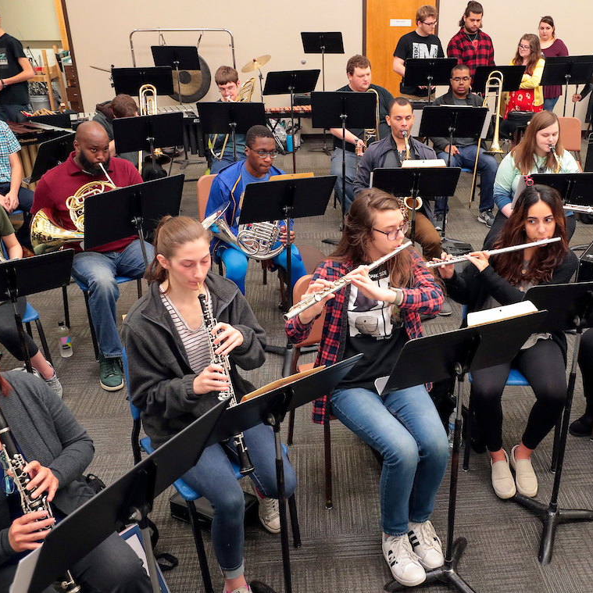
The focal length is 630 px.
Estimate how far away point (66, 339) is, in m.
3.947
